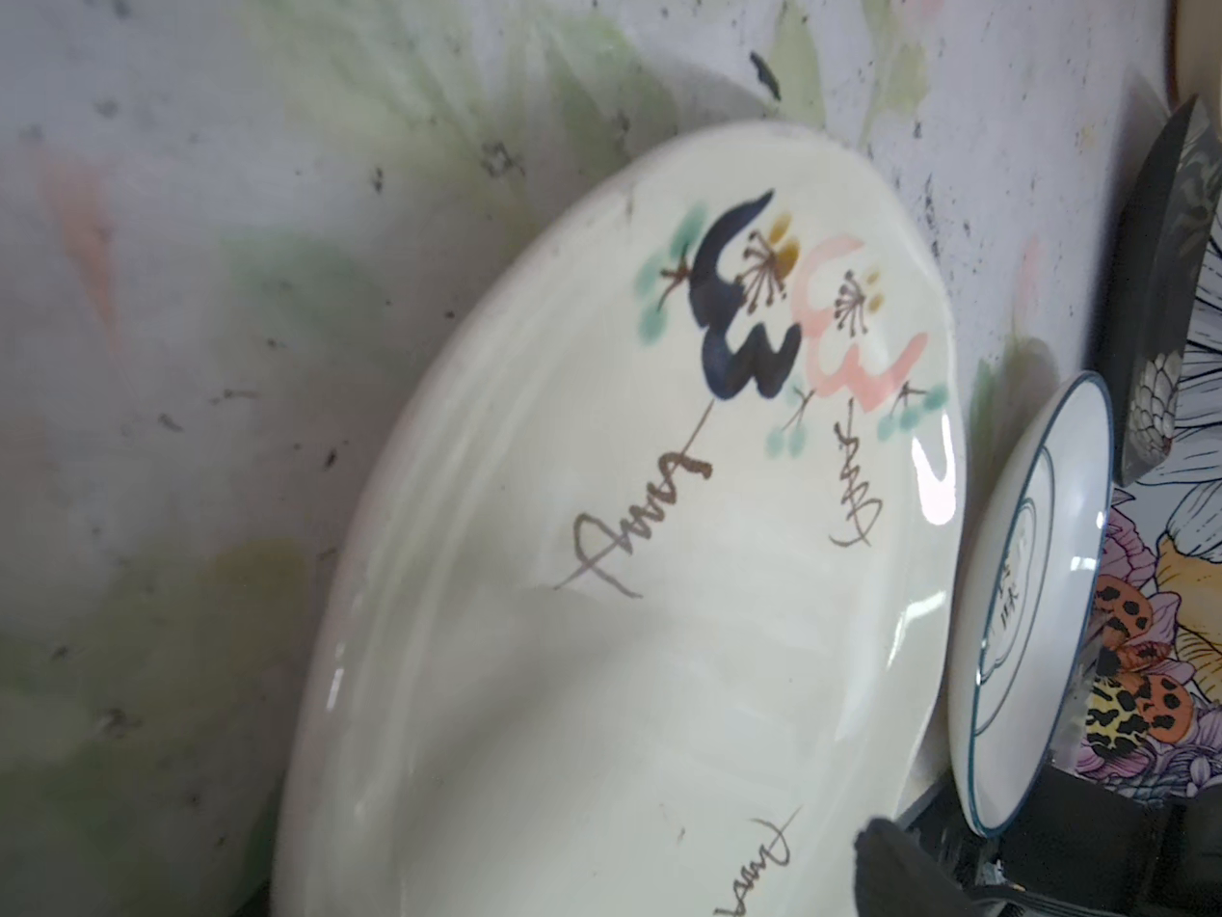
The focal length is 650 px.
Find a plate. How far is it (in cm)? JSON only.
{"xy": [1027, 580], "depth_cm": 33.7}
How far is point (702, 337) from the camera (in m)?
0.116
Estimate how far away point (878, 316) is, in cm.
14.9
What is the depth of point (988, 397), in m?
0.267
